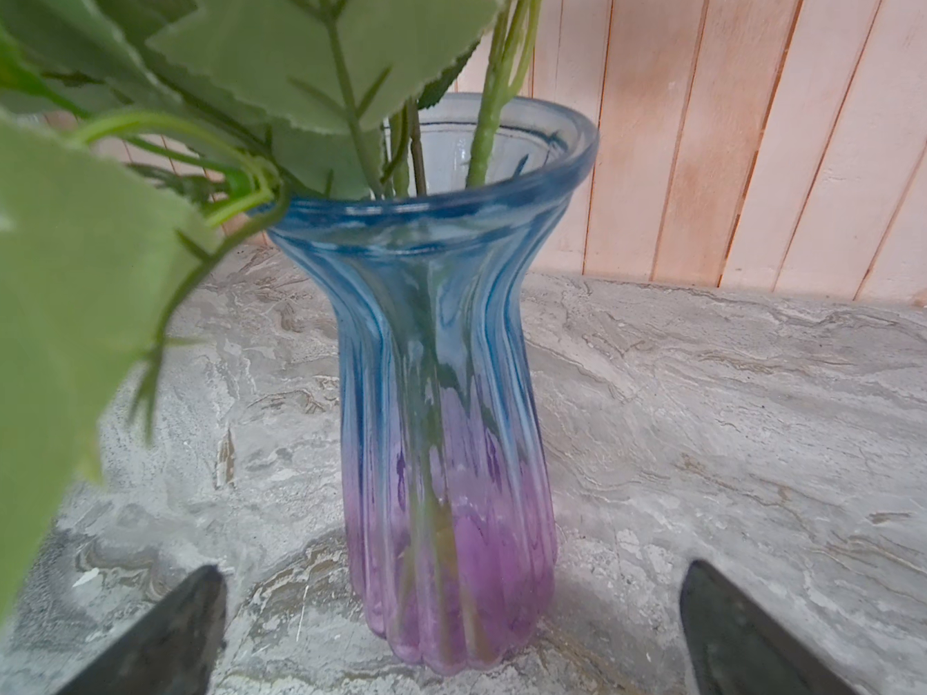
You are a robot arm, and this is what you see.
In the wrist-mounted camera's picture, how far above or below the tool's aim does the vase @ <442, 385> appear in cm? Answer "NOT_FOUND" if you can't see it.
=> The TCP, moving up or down in the tool frame to center on the vase @ <442, 385>, needs to go 0.5 cm up.
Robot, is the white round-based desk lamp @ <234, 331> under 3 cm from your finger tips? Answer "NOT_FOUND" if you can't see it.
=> NOT_FOUND
